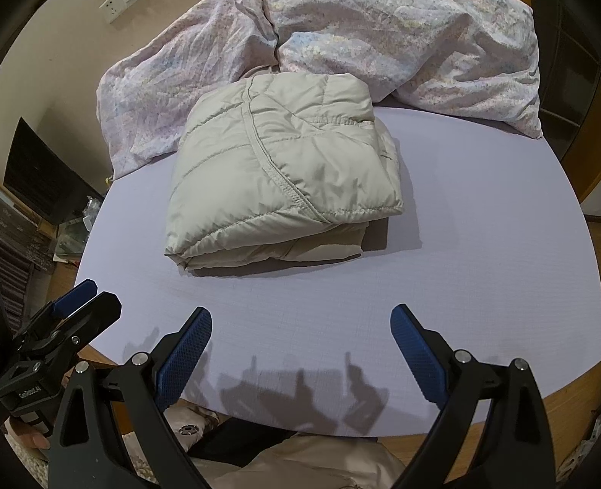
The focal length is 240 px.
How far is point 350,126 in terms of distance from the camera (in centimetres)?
23.6

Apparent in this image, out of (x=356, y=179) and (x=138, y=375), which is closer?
(x=138, y=375)

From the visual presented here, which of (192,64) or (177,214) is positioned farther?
(192,64)

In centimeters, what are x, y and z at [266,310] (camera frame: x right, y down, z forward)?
(-4.1, 8.0, 27.0)

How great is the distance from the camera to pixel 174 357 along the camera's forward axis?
0.224ft

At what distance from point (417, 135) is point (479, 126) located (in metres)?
0.16

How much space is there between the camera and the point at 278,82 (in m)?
0.27

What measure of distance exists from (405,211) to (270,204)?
18.0cm

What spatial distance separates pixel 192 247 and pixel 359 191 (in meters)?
0.19

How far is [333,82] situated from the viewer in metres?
0.25

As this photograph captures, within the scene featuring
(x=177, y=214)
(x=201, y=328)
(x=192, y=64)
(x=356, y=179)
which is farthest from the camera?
(x=192, y=64)

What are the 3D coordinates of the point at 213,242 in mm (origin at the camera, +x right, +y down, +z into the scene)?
(-89, -3, 229)

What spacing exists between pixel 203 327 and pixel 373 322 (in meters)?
0.19

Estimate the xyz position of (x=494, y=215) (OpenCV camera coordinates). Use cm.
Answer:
(27.6, -4.1, 24.5)

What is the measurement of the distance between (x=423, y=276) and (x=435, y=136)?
25.6 centimetres

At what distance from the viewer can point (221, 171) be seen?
0.753ft

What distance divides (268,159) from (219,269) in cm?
17.1

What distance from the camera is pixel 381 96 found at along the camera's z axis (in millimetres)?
352

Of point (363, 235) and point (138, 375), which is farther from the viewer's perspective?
point (363, 235)

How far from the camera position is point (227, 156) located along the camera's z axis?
0.778ft

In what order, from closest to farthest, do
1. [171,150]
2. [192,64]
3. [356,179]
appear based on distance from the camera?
[356,179], [192,64], [171,150]

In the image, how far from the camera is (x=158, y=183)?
0.45 m

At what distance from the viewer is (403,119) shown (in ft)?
1.15
